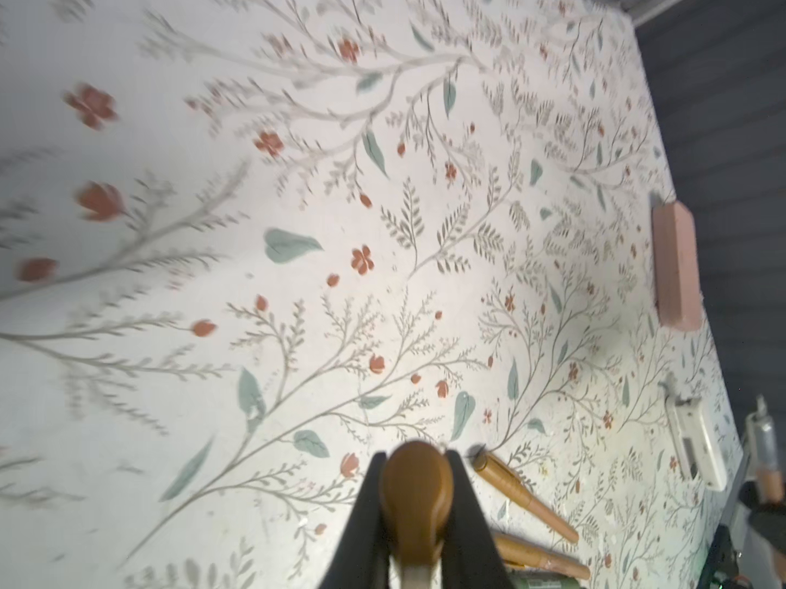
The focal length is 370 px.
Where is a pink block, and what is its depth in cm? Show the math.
Pixel: (679, 295)
Edges: (670, 204), (681, 330)
Size in pixels = √((681 − 670)² + (330 − 204)²) = 126 px
Physical size ≈ 16.1 cm
Depth = focal length × physical size ÷ size in pixels = 370 × 16.1 ÷ 126 = 47.3 cm
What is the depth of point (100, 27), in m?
0.16
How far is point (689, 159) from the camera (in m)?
0.62
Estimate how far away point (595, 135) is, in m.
0.45
